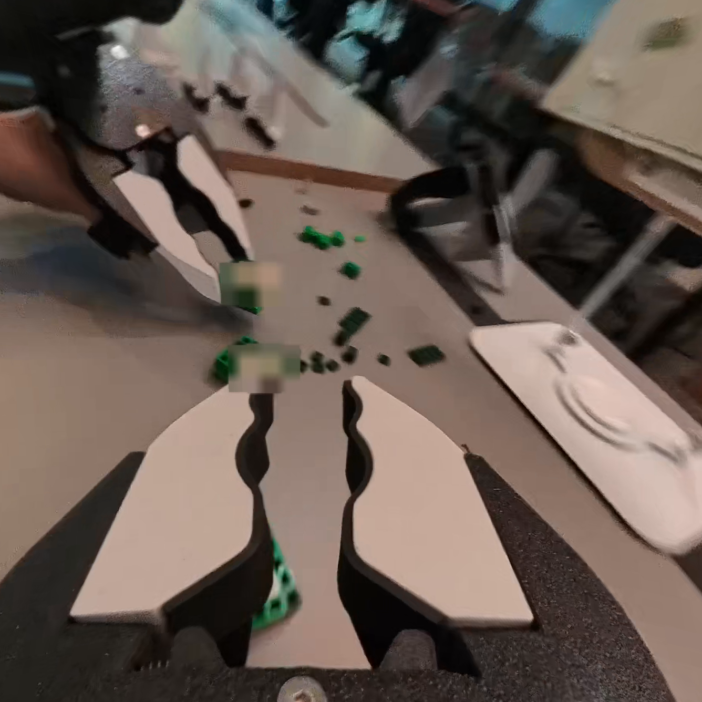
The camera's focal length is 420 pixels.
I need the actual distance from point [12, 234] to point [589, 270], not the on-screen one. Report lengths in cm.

~270.0 cm

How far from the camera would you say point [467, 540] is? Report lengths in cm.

~7.3 cm

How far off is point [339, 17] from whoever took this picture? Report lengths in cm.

~384.8 cm

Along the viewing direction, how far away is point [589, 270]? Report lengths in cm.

~251.8 cm

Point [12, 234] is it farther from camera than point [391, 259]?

nope

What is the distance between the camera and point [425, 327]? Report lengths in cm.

~40.4 cm

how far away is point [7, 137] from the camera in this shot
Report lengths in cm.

~24.0 cm

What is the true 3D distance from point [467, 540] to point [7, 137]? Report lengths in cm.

~31.3 cm

